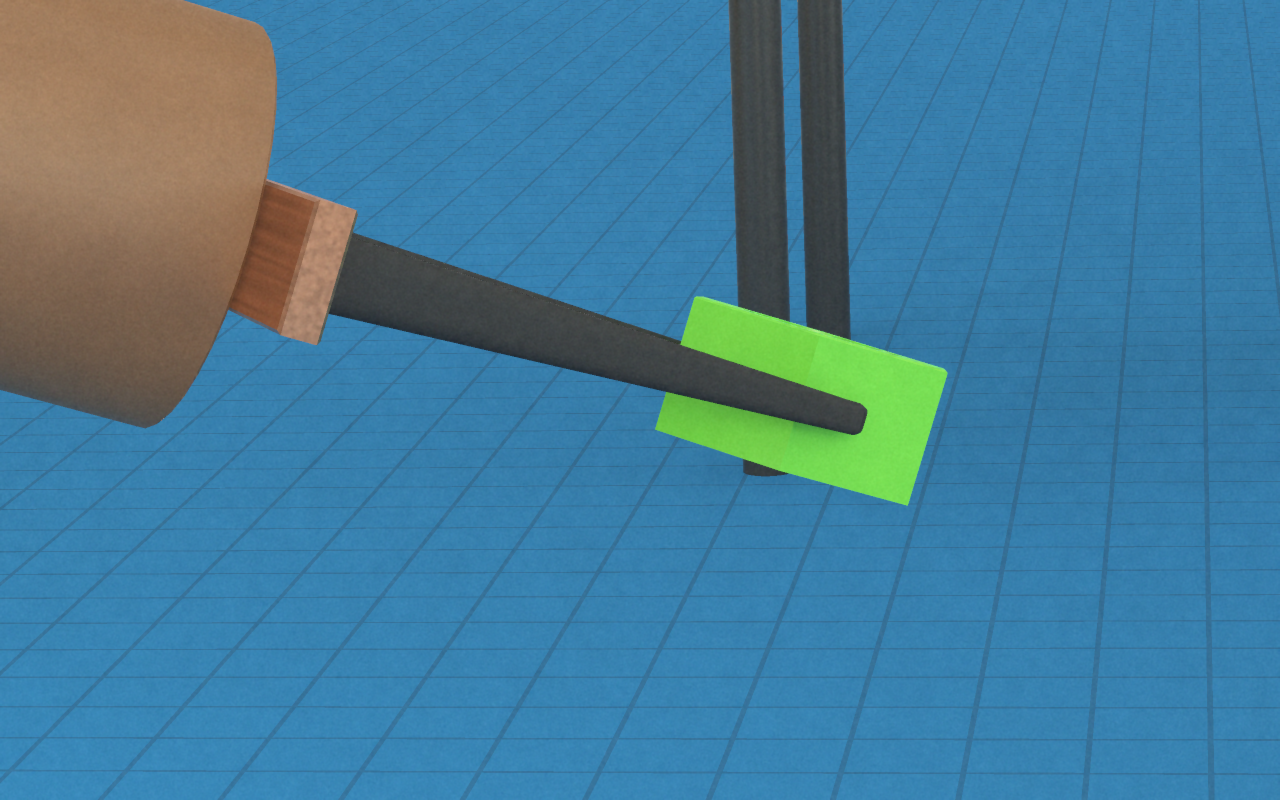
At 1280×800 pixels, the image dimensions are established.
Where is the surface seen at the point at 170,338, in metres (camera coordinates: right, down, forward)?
(-0.063, -0.008, 0.550)

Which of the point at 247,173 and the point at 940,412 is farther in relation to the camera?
the point at 940,412

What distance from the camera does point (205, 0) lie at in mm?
5031

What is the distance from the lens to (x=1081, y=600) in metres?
1.924

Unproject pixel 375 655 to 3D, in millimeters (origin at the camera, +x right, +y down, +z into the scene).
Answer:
(-120, 116, 1870)

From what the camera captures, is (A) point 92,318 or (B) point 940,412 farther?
(B) point 940,412

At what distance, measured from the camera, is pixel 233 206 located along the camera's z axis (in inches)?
21.52

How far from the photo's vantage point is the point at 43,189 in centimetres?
53.7

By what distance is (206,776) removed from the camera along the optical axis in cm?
168.6

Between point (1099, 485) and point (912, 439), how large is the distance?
5.192 feet

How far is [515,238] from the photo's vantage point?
3.073m

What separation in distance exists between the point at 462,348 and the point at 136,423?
2.061 meters

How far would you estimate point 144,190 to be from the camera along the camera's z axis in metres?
0.542

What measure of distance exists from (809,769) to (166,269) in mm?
1140

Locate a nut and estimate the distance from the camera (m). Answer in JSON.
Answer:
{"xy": [824, 368], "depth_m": 0.589}

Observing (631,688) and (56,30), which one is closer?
(56,30)

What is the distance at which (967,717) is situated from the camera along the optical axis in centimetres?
173.3

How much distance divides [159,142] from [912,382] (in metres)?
0.120
